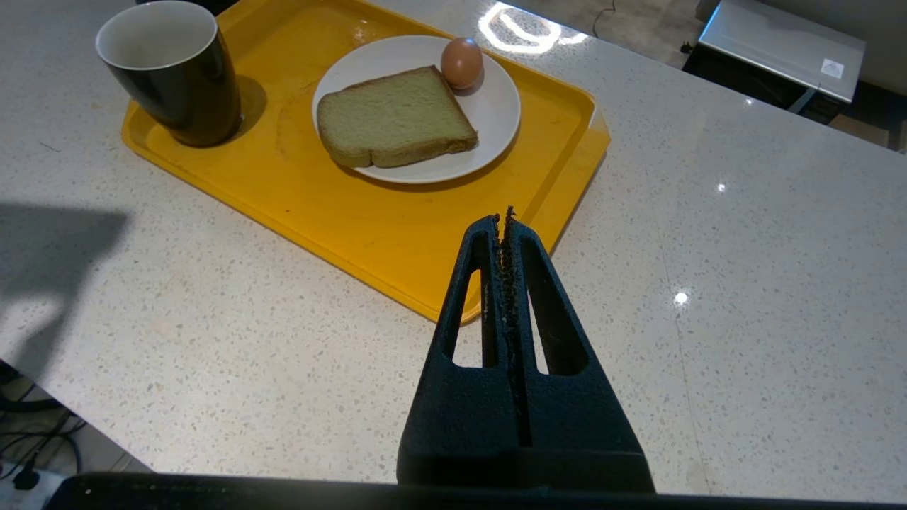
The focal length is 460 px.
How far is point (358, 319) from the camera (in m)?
0.362
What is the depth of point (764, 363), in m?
0.361
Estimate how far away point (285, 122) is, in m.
0.454
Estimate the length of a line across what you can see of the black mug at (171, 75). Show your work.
Physical size ≈ 9.2 cm
Endpoints: (138, 104), (221, 34)
Size in the image = √((221 − 138)² + (104 − 34)²) = 109 px
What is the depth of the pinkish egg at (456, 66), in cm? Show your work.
Physical size ≈ 4.2 cm
Endpoints: (441, 66), (483, 66)
Size in the image = 483 − 441 = 42 px
Depth = focal length × physical size ÷ size in the image = 460 × 4.2 ÷ 42 = 46.0 cm
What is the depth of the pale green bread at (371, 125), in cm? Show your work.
Physical size ≈ 13.5 cm
Endpoints: (320, 138), (459, 105)
Size in the image = √((459 − 320)² + (138 − 105)²) = 143 px
Depth = focal length × physical size ÷ size in the image = 460 × 13.5 ÷ 143 = 43.4 cm
